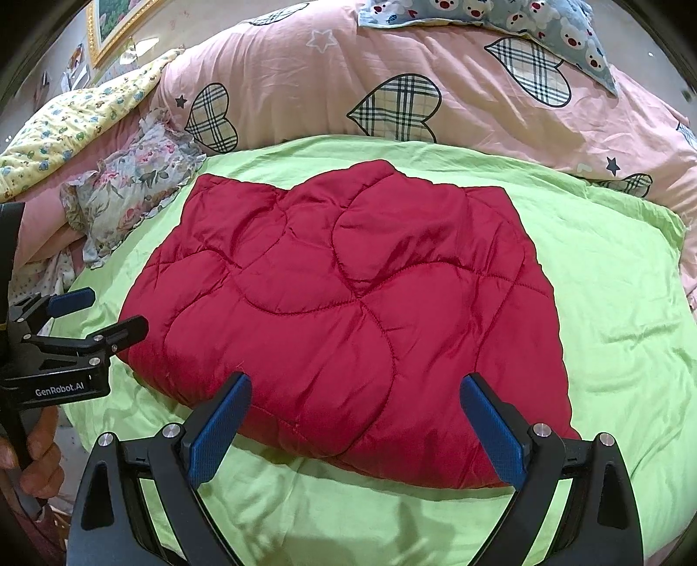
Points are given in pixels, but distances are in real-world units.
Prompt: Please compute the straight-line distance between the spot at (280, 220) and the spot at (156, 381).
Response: 0.219m

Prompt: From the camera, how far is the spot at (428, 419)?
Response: 0.146m

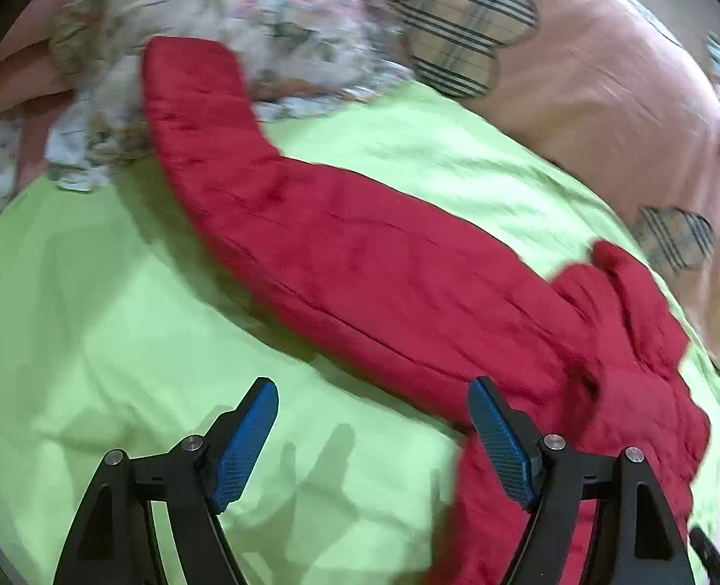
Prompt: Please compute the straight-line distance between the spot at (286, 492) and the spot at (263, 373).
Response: 0.067m

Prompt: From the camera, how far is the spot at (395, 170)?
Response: 0.262m

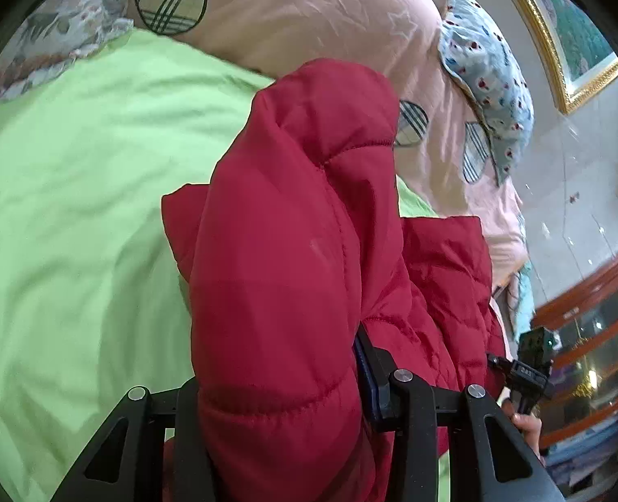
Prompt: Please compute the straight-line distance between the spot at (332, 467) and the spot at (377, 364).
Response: 0.039m

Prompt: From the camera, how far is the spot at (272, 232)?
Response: 0.069m

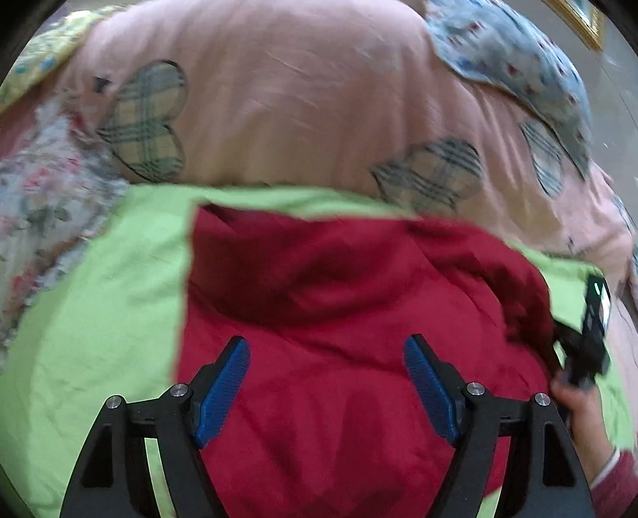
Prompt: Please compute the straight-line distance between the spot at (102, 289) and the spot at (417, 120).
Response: 0.455m

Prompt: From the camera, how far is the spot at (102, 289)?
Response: 0.209m

